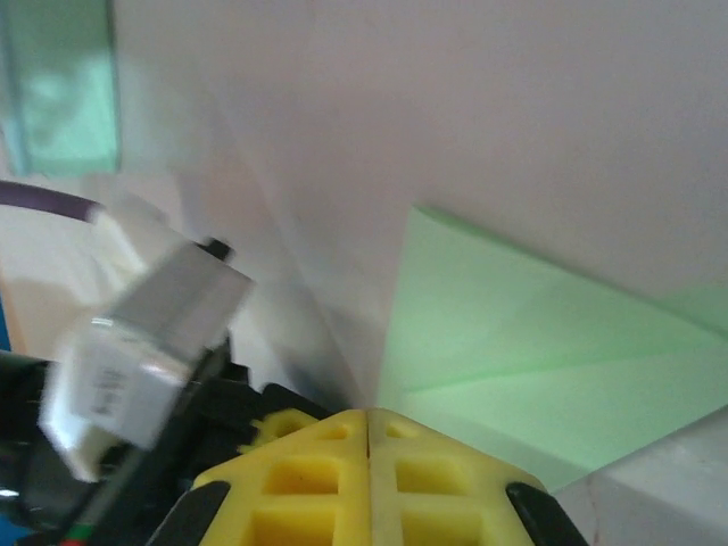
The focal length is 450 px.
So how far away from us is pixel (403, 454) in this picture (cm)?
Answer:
7.2 cm, roughly.
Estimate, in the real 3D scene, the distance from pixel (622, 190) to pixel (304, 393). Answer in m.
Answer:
I get 0.166 m.
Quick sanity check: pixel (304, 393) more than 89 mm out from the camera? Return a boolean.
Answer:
True
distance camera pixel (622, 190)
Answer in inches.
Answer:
3.6 in.
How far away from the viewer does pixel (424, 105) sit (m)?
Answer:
It's roughly 0.130 m from the lens.
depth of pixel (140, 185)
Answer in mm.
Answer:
411 mm, roughly.
